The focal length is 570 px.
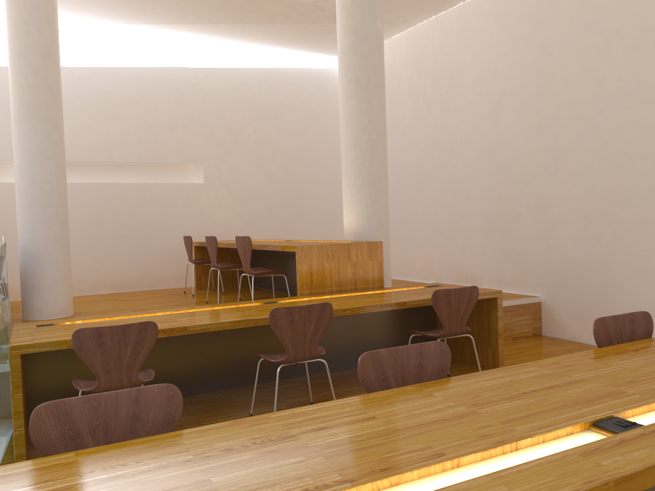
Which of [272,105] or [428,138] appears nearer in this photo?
[428,138]

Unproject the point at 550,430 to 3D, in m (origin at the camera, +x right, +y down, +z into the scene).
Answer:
(0.55, 0.46, 1.39)

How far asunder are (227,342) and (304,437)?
2661 millimetres

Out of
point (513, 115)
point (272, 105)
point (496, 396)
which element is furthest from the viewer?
point (272, 105)

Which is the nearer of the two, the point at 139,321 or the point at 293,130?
the point at 139,321

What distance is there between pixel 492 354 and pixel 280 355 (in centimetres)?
176

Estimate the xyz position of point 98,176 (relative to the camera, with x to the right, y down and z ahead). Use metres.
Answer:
(-2.92, -0.88, 7.23)

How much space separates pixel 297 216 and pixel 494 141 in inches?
129

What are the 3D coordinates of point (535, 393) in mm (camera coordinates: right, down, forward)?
(620, 442, 1694)

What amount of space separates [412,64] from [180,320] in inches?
197

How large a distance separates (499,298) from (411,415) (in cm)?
283

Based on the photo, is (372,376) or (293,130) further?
(293,130)

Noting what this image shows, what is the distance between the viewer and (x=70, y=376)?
352cm

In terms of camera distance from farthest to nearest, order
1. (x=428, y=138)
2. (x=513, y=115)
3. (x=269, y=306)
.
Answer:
(x=428, y=138) > (x=513, y=115) > (x=269, y=306)

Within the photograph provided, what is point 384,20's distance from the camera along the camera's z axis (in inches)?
266

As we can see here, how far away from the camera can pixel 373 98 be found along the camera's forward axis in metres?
5.06

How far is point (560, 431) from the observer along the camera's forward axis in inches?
55.2

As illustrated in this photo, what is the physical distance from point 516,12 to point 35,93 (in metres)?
4.56

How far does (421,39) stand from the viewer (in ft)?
22.6

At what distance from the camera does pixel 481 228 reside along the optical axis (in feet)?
20.1

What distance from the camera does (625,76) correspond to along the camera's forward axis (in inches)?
180

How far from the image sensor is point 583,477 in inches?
44.9

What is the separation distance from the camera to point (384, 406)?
1.62 meters
